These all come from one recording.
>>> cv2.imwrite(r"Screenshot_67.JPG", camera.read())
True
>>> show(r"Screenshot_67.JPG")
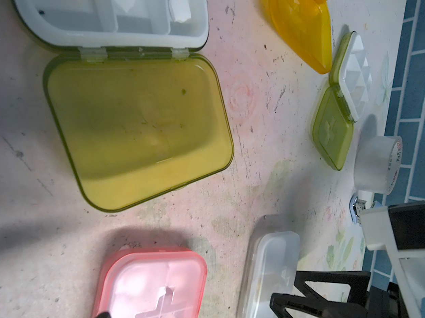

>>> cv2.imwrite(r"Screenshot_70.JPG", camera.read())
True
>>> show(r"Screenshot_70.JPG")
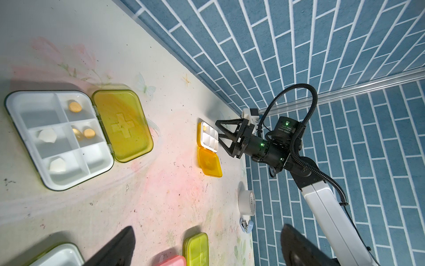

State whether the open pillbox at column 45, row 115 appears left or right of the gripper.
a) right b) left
b

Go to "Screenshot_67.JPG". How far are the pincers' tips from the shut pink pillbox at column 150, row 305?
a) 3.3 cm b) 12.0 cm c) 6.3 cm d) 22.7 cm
c

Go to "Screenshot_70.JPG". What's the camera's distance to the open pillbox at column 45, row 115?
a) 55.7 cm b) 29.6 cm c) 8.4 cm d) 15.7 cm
d

